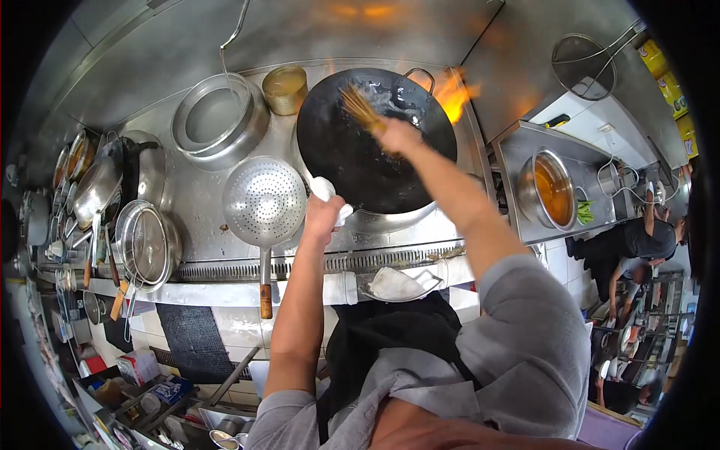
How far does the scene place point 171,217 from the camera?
682mm

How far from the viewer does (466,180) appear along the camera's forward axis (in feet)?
1.239

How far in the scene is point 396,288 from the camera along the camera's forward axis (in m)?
0.632

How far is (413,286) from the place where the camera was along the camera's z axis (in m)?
0.624

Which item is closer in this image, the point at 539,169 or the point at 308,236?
the point at 308,236

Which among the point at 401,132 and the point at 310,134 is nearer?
the point at 401,132

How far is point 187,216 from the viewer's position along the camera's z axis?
684mm

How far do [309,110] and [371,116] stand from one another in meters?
0.169

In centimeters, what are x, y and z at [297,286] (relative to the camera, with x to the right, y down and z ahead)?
(-9.9, 10.2, 38.1)

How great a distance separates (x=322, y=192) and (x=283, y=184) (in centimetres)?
24.8

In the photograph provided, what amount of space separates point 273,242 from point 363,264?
11.34 inches

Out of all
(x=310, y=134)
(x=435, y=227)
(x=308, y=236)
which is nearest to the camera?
(x=308, y=236)

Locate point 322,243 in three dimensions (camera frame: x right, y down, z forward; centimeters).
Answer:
(-6.2, 2.9, 43.1)

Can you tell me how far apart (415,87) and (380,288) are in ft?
2.014

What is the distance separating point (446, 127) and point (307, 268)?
542 millimetres

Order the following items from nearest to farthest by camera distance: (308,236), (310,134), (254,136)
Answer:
(308,236) → (310,134) → (254,136)

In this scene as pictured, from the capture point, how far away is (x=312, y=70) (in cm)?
77.1

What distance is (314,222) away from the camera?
424 mm

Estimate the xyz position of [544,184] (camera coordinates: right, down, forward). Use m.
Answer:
(0.672, -0.154, 0.602)

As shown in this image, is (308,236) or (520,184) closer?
(308,236)

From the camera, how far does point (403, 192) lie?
60.4cm

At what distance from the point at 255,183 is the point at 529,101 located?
0.947m

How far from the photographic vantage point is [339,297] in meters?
0.637
